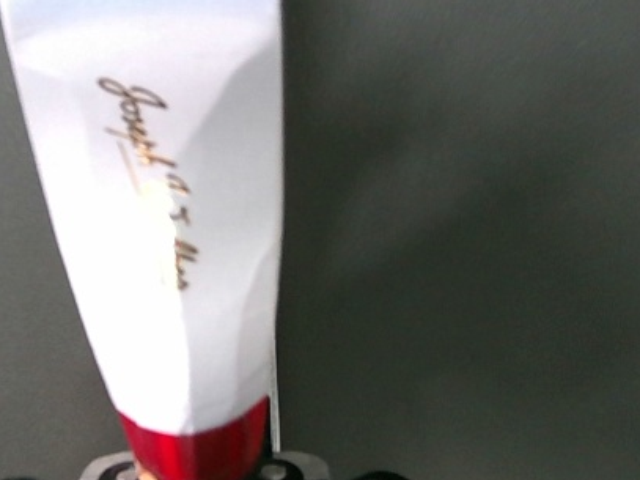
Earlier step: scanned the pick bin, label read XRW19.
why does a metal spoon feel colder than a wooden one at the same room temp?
Metal conducts heat away from your hand faster than wood does.

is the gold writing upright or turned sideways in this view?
turned sideways

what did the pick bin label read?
XRW19

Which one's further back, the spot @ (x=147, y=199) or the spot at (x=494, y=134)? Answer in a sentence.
The spot at (x=494, y=134) is the more distant one.

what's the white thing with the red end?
It looks like a squeeze tube, white with gold script on it.

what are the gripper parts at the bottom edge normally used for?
grabbing and holding objects

